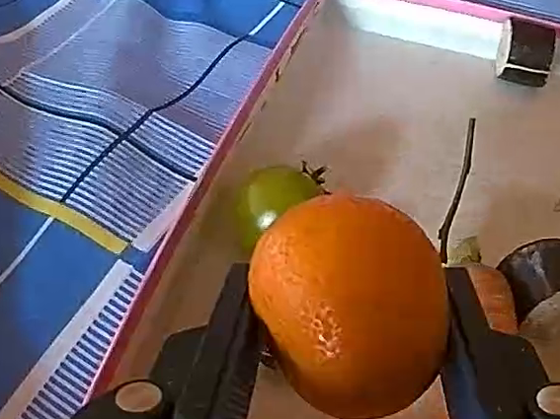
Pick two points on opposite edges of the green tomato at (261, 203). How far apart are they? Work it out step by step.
Real size ~ 3.2 cm
Endpoints: (236, 225), (307, 167)
Size in pixels = sqrt((307 - 236)**2 + (225 - 167)**2) = 92 px
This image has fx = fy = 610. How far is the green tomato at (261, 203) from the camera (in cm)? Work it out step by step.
Distance from the camera = focal length * real size / size in pixels = 610 * 3.2 / 92 = 21.2 cm
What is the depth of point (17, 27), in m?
0.322
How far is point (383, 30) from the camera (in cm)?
34.0
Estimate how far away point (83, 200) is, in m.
0.219
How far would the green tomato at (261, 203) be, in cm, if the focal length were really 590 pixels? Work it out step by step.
Distance from the camera = focal length * real size / size in pixels = 590 * 3.2 / 92 = 20.5 cm
